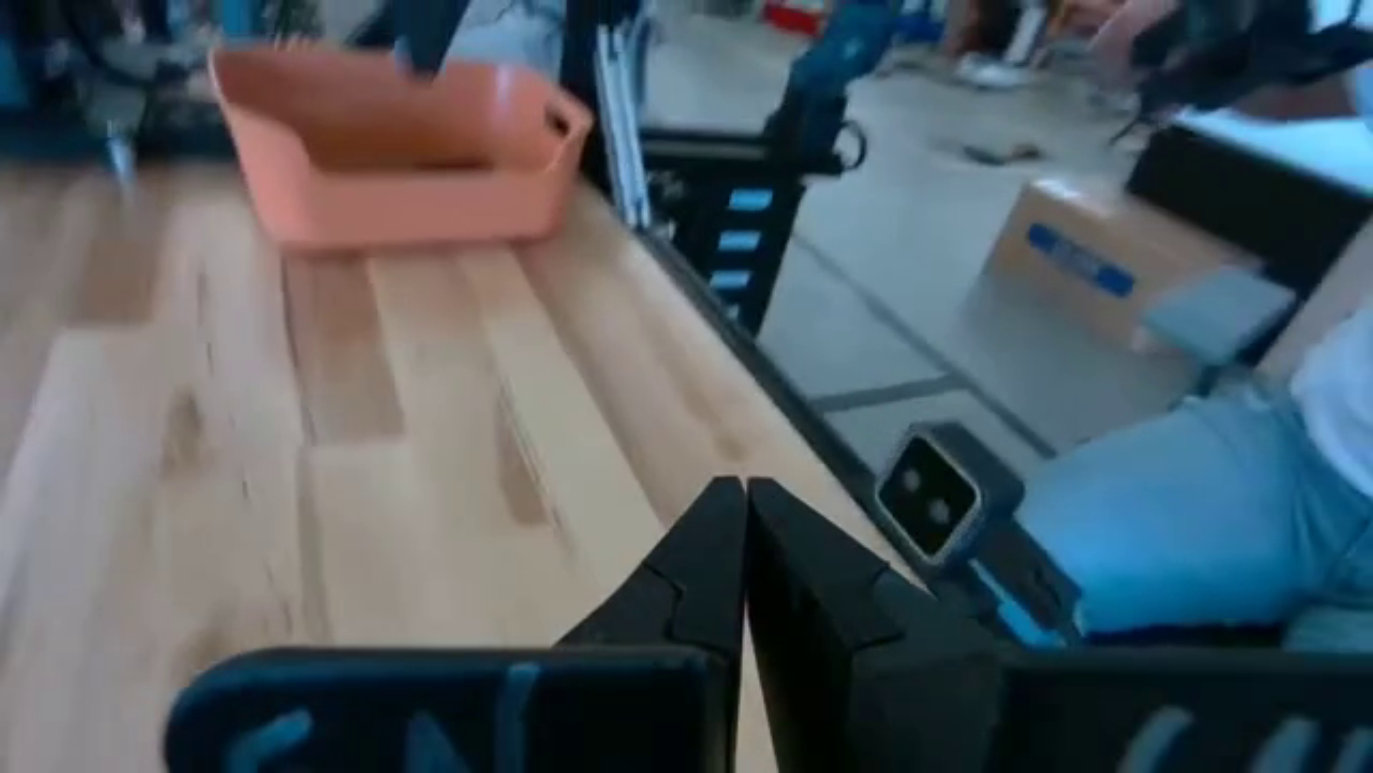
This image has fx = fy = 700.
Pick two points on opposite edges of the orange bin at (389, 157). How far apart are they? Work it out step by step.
Real span ≈ 18.7 cm
Opposite edges: (237, 148), (582, 148)
Span in pixels = 582 − 237 = 345 px
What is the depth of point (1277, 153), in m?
2.034
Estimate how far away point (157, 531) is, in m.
0.237
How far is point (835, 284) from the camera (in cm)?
245.6
